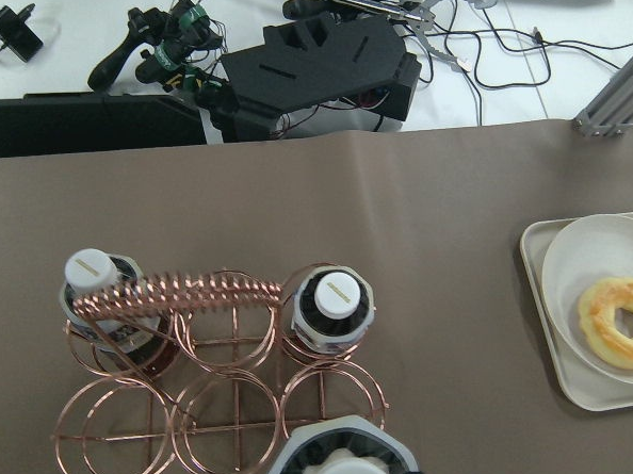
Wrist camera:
The distance between the lens and the point at 623,128 is 0.659 metres.
From the viewpoint of this photo, the point at 139,332 is 0.423 metres away.
The distance between the lens and the point at 229,10 is 0.862 metres.
The estimated distance from the point at 578,257 to the point at 1,305 is 0.662 metres.
The point at 315,197 and the point at 139,332 are 0.276 metres apart.
The camera depth at the point at 1,305 is 0.539 metres.
Looking through the camera, the point at 578,257 is about 0.595 metres away.
The depth of the point at 315,197 is 0.613 metres.
